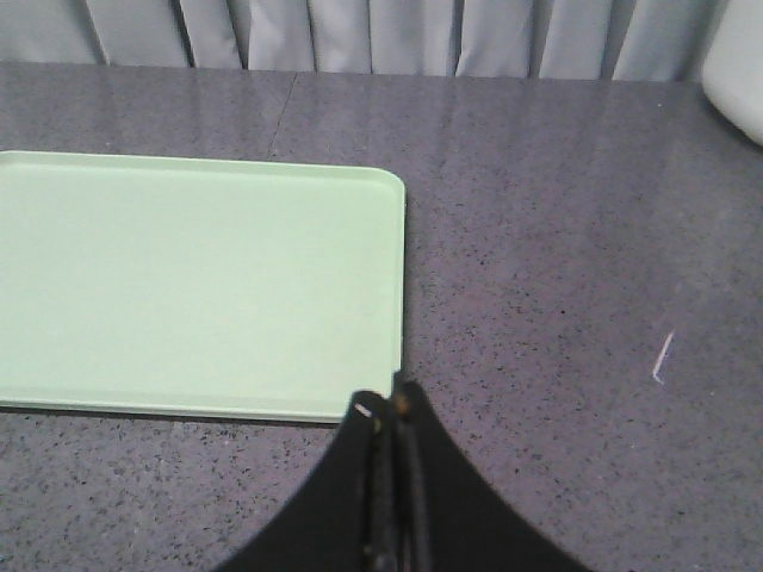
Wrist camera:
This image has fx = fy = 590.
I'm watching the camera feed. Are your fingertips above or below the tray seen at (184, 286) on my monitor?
In the image, the fingertips are below the tray seen at (184, 286).

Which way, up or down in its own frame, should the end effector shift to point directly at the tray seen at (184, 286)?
Go down.

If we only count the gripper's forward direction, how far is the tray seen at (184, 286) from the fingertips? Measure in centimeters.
27.1 cm.

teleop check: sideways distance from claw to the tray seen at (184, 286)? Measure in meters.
Around 0.136 m left.

